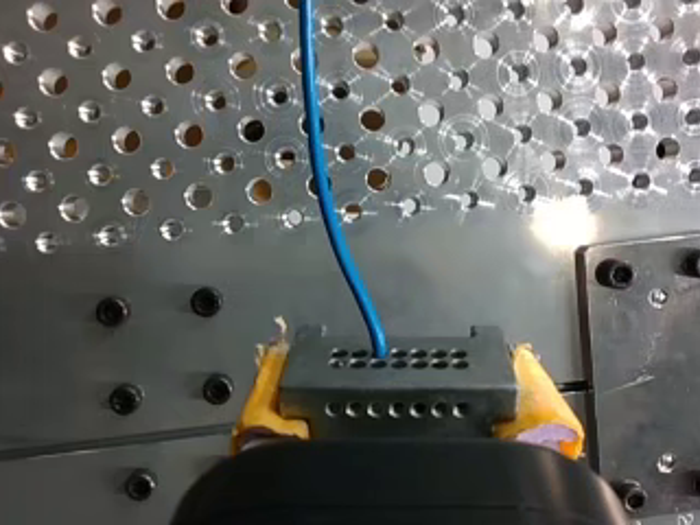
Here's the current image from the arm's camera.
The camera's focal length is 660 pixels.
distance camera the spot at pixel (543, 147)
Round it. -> That's 22cm.
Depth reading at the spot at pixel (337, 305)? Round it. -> It's 23cm away.
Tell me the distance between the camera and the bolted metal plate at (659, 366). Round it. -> Depth: 23cm.
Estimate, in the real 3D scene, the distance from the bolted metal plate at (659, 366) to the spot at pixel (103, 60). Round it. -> About 21cm, straight-line.
